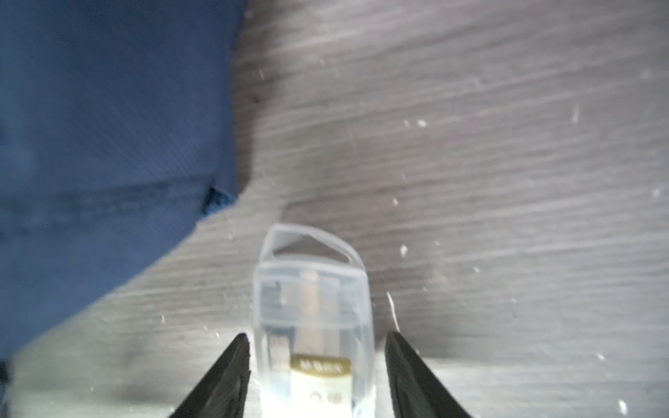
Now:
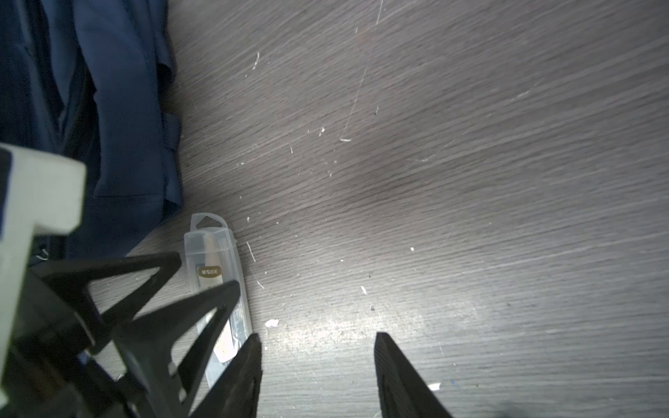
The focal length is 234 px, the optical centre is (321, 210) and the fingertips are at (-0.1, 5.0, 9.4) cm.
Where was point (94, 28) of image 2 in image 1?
out of view
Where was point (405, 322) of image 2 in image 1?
out of view
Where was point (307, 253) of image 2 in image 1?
[526, 333]
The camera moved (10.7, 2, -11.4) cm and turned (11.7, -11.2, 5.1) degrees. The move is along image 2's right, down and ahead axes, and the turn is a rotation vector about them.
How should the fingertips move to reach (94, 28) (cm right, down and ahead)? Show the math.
Match in image 1: out of view, so can't triangulate
Depth ≈ 15.7 cm
Right of the camera ≈ -15.2 cm
Down from the camera ≈ -11.5 cm
From the fingertips = (right, down, depth) - fingertips = (-15.2, -11.5, 15.7) - (-0.1, 5.0, 9.4) = (-15.1, -16.5, 6.3) cm
Between the fingers? no
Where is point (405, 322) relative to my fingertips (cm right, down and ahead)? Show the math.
Match in image 1: out of view, so can't triangulate
Depth ≈ 15.5 cm
Right of the camera ≈ 5.6 cm
Down from the camera ≈ 7.0 cm
From the fingertips = (right, down, depth) - fingertips = (5.6, 7.0, 15.5) - (-0.1, 5.0, 9.4) = (5.7, 2.0, 6.1) cm
Between the fingers? no
